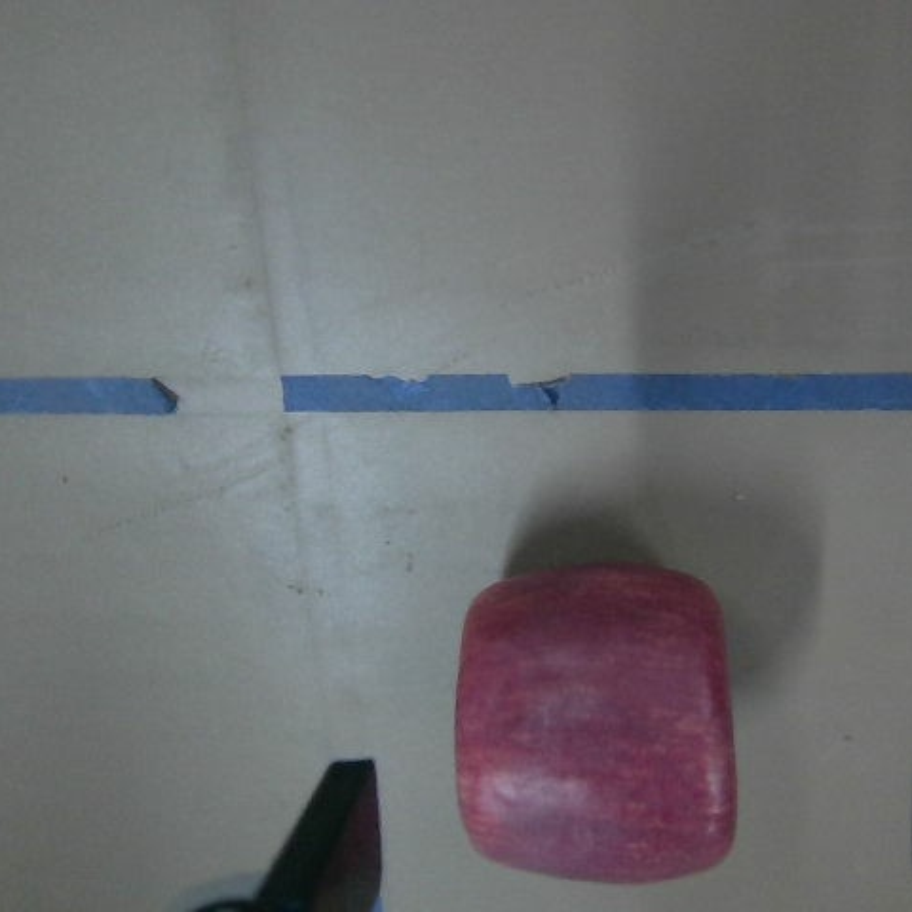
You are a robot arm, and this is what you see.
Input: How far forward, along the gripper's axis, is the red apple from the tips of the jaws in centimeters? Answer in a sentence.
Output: Moving straight along its axis, the tool tip reaches the level of the red apple after 3.3 cm.
